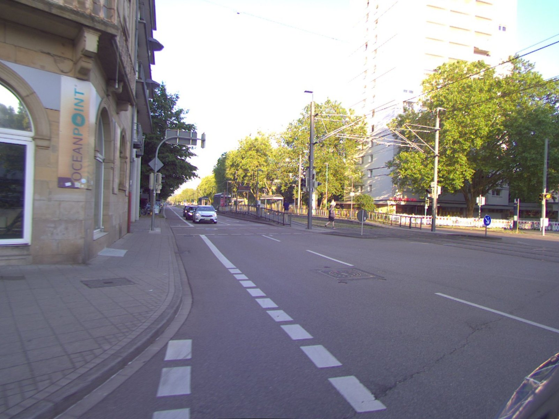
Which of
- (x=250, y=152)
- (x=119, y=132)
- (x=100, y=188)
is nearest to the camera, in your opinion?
(x=100, y=188)

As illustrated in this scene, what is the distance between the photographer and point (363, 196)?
190ft

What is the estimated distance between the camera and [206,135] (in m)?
20.0

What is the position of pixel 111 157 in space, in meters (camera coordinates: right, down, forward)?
(-5.12, -1.53, 10.23)

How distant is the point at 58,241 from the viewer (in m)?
6.83

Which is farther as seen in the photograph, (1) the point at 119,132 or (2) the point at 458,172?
(2) the point at 458,172

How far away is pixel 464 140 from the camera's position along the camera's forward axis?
41486 millimetres

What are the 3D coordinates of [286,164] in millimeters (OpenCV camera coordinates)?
(1329, -8626, 70079)

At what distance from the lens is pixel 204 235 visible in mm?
16234

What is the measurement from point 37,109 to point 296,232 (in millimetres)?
14297

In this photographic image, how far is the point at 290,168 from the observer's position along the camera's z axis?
71020 mm

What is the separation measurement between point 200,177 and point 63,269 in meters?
33.8

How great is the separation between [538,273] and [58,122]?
11036 millimetres

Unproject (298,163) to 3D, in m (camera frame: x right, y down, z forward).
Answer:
(4.10, -9.46, 75.05)

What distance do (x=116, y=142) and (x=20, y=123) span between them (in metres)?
4.47

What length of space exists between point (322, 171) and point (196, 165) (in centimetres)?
2998

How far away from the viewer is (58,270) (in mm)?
6291

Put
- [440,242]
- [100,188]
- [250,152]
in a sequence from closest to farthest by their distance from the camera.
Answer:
1. [100,188]
2. [440,242]
3. [250,152]

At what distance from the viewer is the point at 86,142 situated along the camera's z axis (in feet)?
23.4

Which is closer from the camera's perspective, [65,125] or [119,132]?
[65,125]

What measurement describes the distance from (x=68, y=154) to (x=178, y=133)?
505 inches

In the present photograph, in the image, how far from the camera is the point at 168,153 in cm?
3450

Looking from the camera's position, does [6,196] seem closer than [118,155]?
Yes
